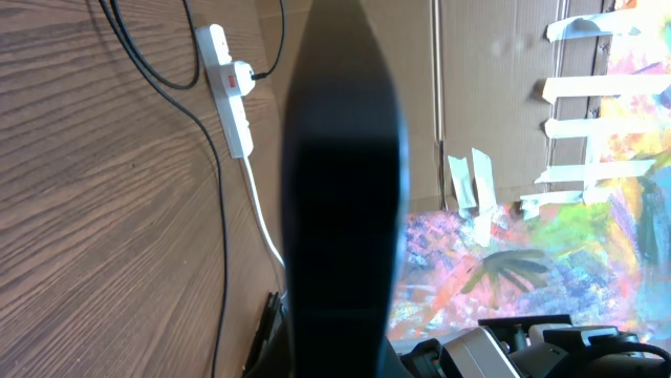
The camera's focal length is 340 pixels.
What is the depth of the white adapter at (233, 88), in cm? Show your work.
Physical size ~ 20.3 cm
Opposite edges: (215, 24), (252, 149)
Size in the image = sqrt((252 - 215)**2 + (149 - 24)**2) = 130 px
Distance from the camera = focal length * physical size / size in the image = 340 * 20.3 / 130 = 53.1 cm
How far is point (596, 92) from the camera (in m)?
0.906
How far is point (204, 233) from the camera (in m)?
0.453
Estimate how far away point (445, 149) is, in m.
0.985
